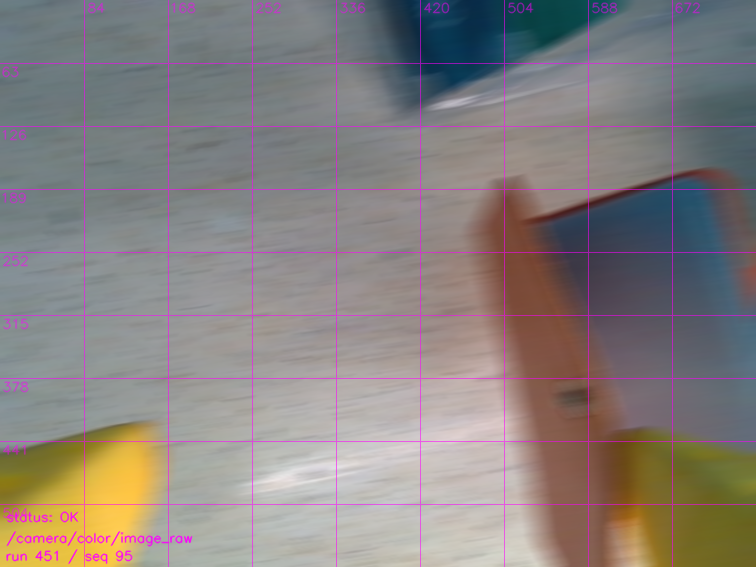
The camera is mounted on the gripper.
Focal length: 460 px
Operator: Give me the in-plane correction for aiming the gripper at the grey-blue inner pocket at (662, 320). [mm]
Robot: right by 77mm; up by 6mm
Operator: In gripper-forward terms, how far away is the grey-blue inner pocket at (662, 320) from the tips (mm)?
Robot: roughly 42mm
